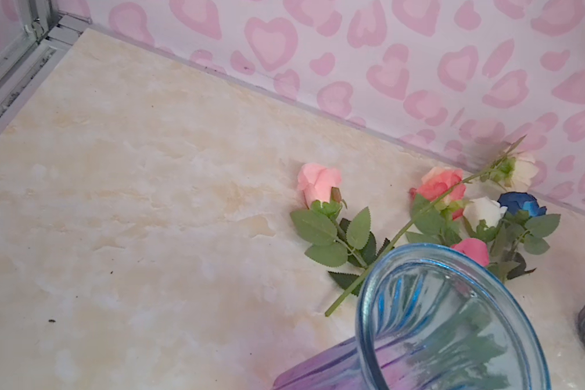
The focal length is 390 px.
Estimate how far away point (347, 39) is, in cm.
54.2
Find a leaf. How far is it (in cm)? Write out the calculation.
Pixel: (361, 225)
Edge pixels: (352, 247), (367, 207)
Size in pixels = √((367 − 352)² + (247 − 207)²) = 43 px
Actual size ≈ 4.9 cm
Distance from the camera = focal length × actual size / size in pixels = 390 × 4.9 / 43 = 44.4 cm
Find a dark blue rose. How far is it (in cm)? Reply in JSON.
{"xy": [516, 201], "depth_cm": 57.3}
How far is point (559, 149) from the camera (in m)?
0.664
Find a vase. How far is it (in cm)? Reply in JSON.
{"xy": [434, 385], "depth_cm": 21.1}
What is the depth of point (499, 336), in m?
0.201
